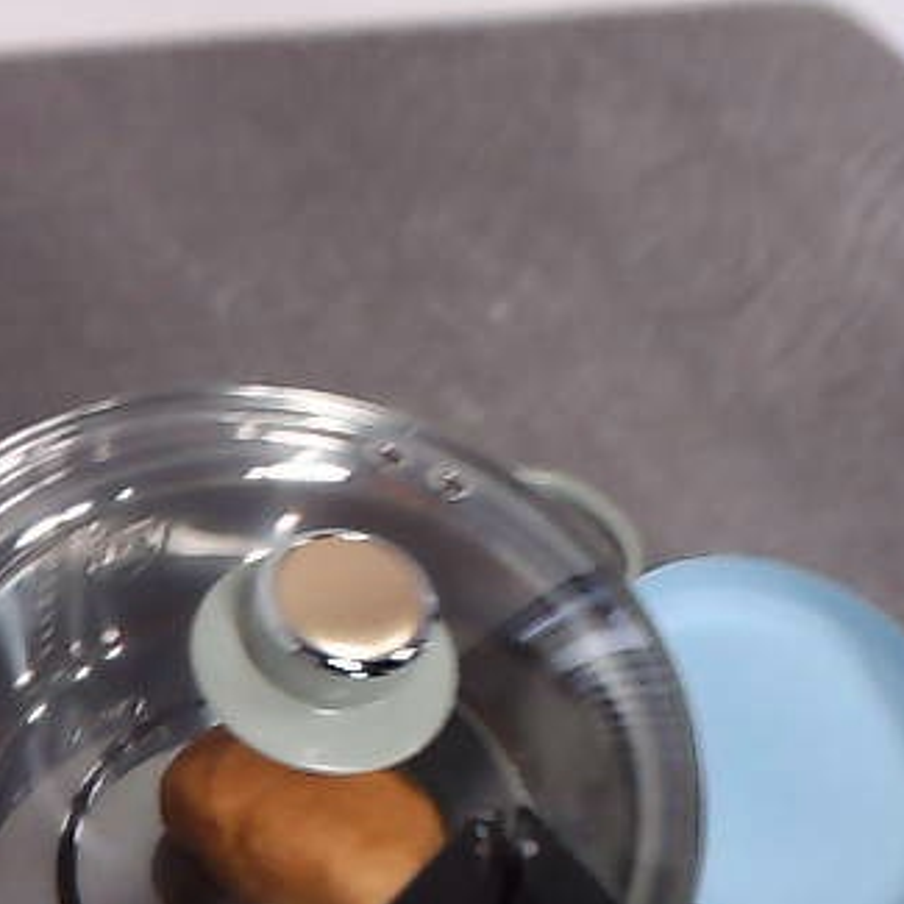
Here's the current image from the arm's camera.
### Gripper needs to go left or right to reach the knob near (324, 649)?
Left.

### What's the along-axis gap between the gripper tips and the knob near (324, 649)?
17.2 cm.

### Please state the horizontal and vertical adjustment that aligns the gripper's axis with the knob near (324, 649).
4.5 cm to the left; 5.0 cm down.

